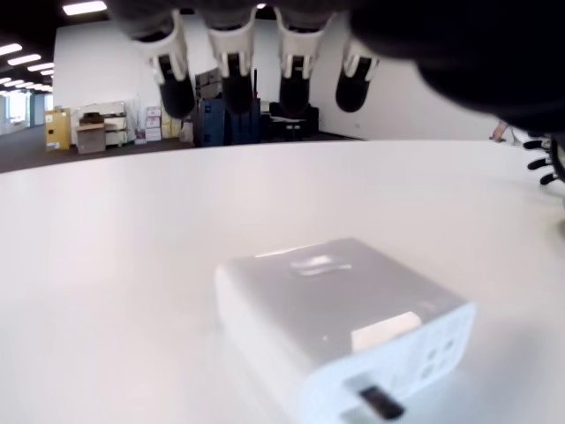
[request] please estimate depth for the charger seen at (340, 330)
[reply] 85mm.
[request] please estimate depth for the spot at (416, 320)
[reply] 86mm.
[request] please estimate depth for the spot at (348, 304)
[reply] 97mm.
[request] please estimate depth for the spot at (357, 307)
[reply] 95mm.
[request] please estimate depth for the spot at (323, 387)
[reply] 76mm.
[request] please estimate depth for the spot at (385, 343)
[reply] 79mm.
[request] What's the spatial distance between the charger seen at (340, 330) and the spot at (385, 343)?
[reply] 12mm.
